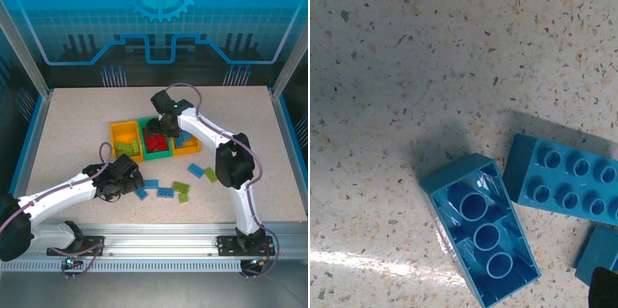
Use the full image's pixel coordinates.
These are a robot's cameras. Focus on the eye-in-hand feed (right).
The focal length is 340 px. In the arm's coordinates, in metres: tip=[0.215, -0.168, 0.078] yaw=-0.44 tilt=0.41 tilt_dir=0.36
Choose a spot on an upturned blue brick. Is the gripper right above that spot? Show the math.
Upturned blue brick: at (484, 243)
Going straight down, the gripper lands at: (386, 211)
Error right in the image ≈ 0.040 m
Error up in the image ≈ -0.013 m
Image right, in the arm's axes = (cos(yaw), sin(yaw)) = (cos(-0.44), sin(-0.44)) = (0.905, -0.426)
Image up, in the arm's axes = (-sin(yaw), cos(yaw)) = (0.426, 0.905)
Move = error right × image right + error up × image up = 0.040 × (0.905, -0.426) + (-0.013) × (0.426, 0.905) = (0.031, -0.029) m
New position = tip + move = (0.215, -0.168) + (0.031, -0.029) = (0.246, -0.197) m
Length of the move = √(0.031² + (-0.029)²) = 0.042 m
Lined up (within 0.02 m)? 0.042 ≥ 0.02, so no
